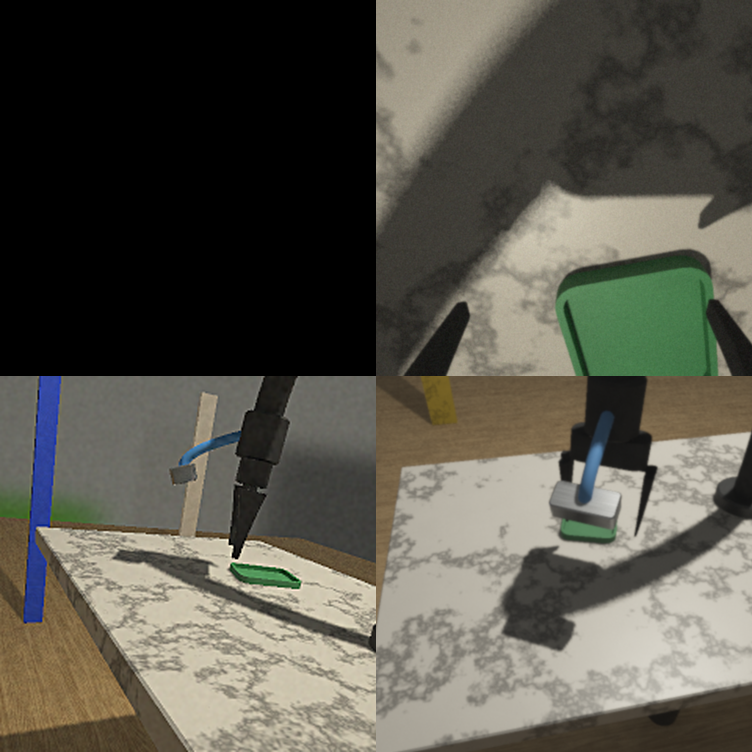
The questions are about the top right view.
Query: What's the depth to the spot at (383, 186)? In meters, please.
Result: Around 0.140 meters
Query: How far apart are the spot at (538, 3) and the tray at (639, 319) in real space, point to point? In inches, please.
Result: Around 6.3 inches
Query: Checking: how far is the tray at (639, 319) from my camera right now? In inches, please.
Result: Around 6.2 inches
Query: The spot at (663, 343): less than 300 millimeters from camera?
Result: Yes
